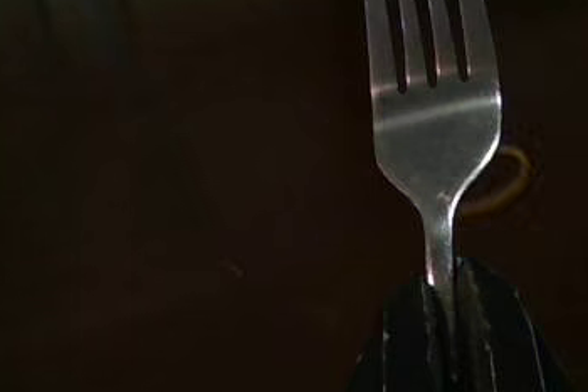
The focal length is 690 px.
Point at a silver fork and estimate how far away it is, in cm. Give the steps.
Pixel: (437, 123)
Edge pixels: (373, 110), (499, 101)
Size in pixels = √((499 − 373)² + (110 − 101)²) = 126 px
Actual size ≈ 2.2 cm
Distance = focal length × actual size / size in pixels = 690 × 2.2 / 126 = 12.0 cm
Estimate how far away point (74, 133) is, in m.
0.290
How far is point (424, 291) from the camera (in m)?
0.096
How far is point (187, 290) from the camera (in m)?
0.203
